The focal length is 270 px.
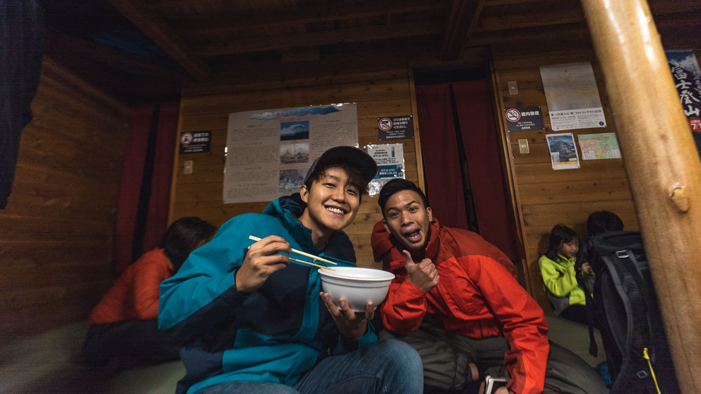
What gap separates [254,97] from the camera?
3.16 m

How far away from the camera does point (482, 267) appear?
1358mm

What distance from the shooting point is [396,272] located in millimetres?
1606

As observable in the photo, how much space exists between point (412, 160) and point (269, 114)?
5.45ft

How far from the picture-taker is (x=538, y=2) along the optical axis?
2590mm

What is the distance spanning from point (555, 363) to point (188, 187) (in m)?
3.35

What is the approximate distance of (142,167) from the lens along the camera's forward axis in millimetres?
3357

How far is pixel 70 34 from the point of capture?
2.56 meters

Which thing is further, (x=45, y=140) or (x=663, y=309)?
(x=45, y=140)

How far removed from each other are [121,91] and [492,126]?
176 inches

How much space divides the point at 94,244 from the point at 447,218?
3.80m

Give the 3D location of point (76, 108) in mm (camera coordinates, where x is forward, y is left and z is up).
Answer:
(2957, 2963, 955)

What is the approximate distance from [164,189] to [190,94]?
3.82ft

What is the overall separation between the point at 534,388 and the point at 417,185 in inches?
75.5

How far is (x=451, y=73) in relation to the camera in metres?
3.25

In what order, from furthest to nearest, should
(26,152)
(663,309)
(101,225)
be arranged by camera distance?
(101,225), (26,152), (663,309)

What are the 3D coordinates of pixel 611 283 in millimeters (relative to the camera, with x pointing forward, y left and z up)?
(1195, -1142, -381)

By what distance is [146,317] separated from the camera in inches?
63.8

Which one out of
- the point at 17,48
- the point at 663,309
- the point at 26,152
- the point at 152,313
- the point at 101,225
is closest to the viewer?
the point at 663,309

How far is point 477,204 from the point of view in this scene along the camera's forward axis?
280 cm

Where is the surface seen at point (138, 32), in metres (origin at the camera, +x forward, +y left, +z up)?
(2.55, 1.98, 1.54)

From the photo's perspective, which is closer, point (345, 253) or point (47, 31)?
point (345, 253)

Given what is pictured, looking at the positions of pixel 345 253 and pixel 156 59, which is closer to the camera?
pixel 345 253
